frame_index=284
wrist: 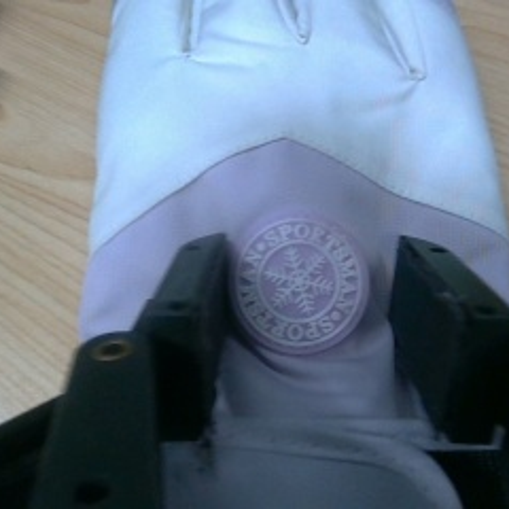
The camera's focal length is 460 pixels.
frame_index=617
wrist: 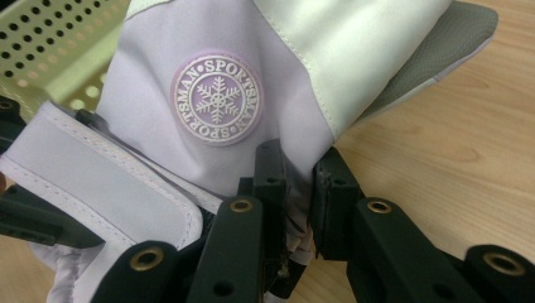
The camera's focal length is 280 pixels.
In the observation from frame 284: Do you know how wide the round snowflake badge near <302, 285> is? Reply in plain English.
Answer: About 2.6 cm across.
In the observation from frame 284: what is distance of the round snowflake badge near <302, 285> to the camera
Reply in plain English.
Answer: I'd say 9.0 cm.
